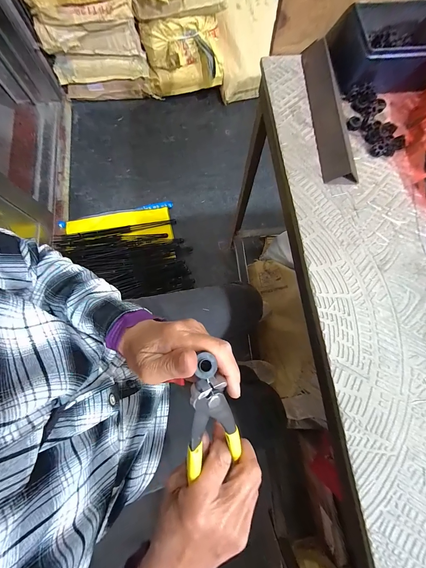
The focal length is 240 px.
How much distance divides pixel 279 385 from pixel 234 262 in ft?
1.909

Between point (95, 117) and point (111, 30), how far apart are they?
44.5cm

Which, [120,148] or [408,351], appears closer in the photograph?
[408,351]

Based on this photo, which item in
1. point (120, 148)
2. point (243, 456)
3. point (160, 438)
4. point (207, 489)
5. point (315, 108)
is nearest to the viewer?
point (207, 489)

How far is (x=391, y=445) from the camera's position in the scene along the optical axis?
0.266m

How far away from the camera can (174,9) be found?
1073mm

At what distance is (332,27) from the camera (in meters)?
0.364

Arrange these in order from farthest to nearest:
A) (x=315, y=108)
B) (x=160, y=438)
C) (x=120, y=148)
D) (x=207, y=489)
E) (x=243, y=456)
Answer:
1. (x=120, y=148)
2. (x=160, y=438)
3. (x=315, y=108)
4. (x=243, y=456)
5. (x=207, y=489)

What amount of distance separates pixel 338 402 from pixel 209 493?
0.171 m

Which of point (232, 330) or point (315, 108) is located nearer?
point (315, 108)

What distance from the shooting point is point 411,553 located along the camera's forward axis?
9.70 inches

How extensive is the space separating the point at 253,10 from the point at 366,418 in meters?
2.068

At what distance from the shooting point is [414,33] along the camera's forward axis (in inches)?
14.98

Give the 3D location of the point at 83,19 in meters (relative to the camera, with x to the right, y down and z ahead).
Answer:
(-0.588, -1.205, 1.060)

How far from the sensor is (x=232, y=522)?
0.633 feet

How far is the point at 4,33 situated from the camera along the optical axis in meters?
1.147

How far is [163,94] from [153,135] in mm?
266

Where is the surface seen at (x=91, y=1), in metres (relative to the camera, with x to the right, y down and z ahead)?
(-0.539, -1.261, 1.035)

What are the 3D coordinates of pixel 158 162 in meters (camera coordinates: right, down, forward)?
(-0.310, -0.687, 1.326)

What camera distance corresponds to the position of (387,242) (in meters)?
0.321

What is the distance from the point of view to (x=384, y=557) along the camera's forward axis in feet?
0.801

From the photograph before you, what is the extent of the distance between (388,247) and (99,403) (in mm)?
407
